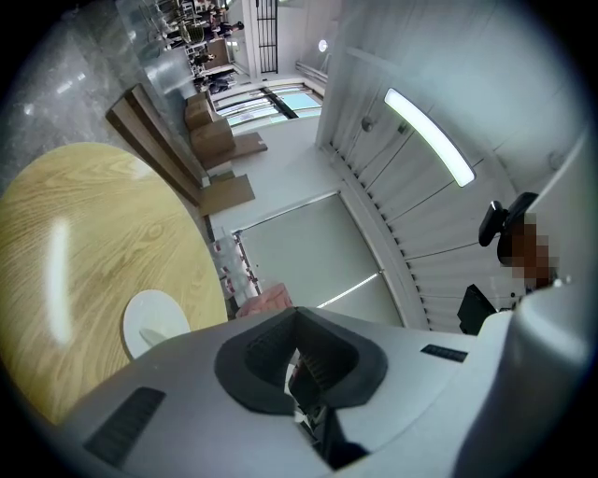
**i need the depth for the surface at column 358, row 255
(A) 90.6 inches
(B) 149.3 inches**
(A) 90.6 inches

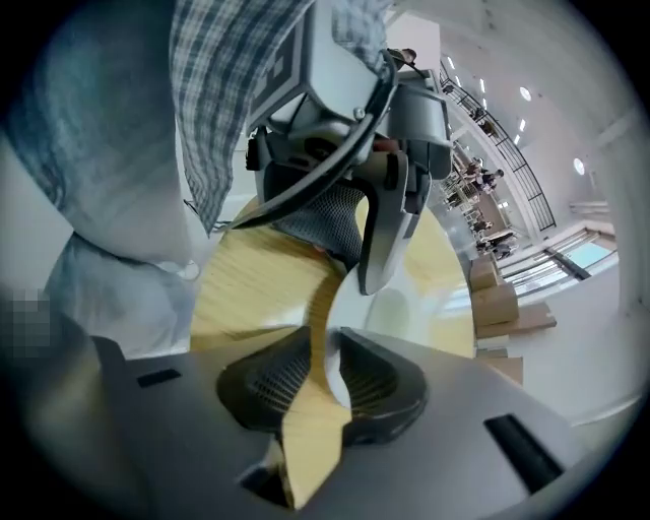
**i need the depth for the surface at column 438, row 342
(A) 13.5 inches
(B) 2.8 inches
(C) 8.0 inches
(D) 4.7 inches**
(C) 8.0 inches

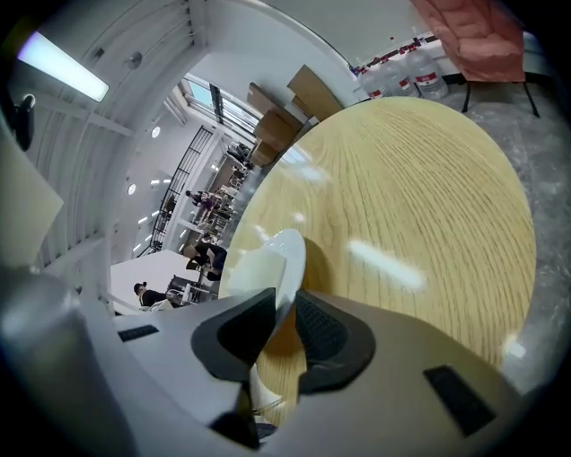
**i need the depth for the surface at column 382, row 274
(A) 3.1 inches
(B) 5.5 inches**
(A) 3.1 inches

